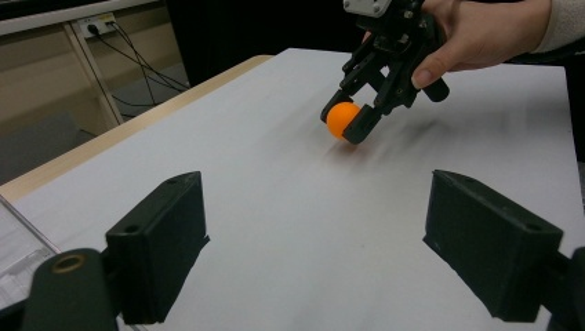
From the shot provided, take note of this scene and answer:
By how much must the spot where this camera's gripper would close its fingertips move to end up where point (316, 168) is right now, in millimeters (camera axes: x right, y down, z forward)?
(17, -4, 219)

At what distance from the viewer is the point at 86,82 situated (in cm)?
107.1

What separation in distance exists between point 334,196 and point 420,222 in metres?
0.080

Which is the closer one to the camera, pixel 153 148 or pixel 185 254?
pixel 185 254

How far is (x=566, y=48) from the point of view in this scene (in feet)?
0.968

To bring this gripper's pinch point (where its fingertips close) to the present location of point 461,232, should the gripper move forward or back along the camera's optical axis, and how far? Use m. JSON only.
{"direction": "back", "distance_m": 0.029}

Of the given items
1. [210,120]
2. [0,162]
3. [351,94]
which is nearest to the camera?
[351,94]

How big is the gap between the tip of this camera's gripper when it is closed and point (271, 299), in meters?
0.136

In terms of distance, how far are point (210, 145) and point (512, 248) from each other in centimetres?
36.2

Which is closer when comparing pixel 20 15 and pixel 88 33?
pixel 20 15

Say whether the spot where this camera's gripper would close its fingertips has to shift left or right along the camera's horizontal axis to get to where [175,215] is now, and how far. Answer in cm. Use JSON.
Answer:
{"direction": "left", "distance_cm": 4.0}

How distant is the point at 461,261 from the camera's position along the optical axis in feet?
0.279

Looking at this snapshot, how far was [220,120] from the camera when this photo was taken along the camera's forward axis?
17.55 inches

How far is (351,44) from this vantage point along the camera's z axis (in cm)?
91.5

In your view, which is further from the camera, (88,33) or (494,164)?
(88,33)

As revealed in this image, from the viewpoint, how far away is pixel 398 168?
0.320 meters

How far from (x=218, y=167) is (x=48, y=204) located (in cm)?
18.4

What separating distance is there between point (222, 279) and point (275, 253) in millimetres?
45

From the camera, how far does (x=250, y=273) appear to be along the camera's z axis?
232 mm

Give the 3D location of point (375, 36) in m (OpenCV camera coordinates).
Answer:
(0.090, -0.139, 0.321)

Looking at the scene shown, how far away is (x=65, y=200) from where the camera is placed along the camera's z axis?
12.77 inches

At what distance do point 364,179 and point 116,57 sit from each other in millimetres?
1180

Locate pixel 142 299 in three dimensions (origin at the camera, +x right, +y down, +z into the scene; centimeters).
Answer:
(-3.4, 3.1, 6.8)

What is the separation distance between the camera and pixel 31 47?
3.043 feet

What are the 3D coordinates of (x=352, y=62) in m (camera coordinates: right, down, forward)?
(0.068, -0.117, 0.339)

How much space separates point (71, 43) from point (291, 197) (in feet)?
3.668

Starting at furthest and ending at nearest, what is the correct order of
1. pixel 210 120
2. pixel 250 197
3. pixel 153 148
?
pixel 210 120, pixel 153 148, pixel 250 197
